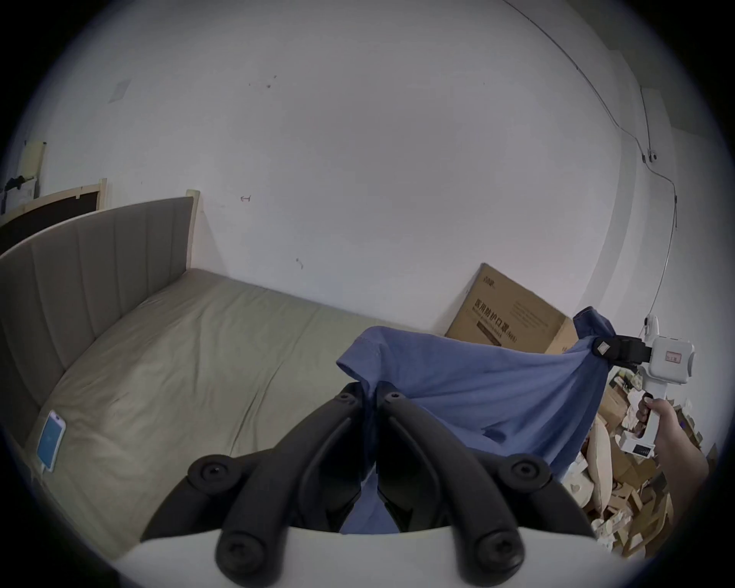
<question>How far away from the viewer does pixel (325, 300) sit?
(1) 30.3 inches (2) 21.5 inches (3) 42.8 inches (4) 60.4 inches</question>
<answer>3</answer>
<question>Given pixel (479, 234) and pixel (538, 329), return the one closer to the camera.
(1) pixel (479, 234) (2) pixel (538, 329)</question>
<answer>2</answer>
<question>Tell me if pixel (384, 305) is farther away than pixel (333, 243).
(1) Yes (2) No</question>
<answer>1</answer>
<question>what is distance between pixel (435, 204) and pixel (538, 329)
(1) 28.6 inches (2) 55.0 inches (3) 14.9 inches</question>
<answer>1</answer>
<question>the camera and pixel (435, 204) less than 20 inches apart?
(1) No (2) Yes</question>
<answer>1</answer>
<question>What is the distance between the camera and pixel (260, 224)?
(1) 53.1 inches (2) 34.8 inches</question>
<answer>2</answer>
